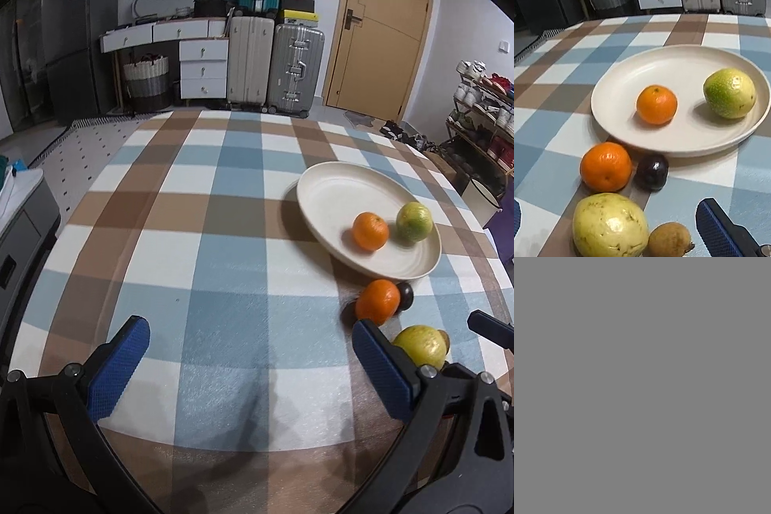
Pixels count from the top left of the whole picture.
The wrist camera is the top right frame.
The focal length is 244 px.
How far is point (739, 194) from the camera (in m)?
0.171
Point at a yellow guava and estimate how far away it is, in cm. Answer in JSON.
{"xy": [610, 229], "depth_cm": 13.4}
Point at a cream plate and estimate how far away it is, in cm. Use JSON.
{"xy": [636, 72], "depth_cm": 31.8}
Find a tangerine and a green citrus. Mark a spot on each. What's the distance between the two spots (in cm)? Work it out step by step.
Tangerine: at (656, 104), depth ≈ 22.5 cm
Green citrus: at (729, 92), depth ≈ 19.5 cm
Gap across the image ≈ 6.3 cm
Depth gap = 22.5 - 19.5 = 3.0 cm
Straight-line distance = sqrt(gap across the image^2 + depth gap^2) = sqrt(6.3^2 + 3.0^2) = 7.0 cm
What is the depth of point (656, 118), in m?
0.229
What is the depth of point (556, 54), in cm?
47.9
